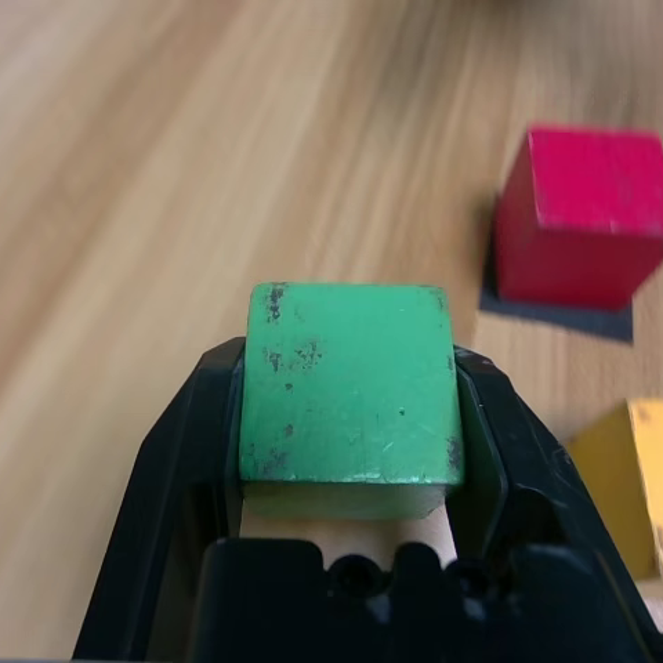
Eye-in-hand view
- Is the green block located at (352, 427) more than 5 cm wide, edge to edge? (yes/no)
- No.
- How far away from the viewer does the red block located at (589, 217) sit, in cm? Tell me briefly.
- Close to 15 cm.
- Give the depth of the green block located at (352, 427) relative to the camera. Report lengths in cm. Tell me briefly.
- Somewhere near 9 cm.
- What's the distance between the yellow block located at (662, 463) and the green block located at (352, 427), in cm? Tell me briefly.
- Looks like 7 cm.
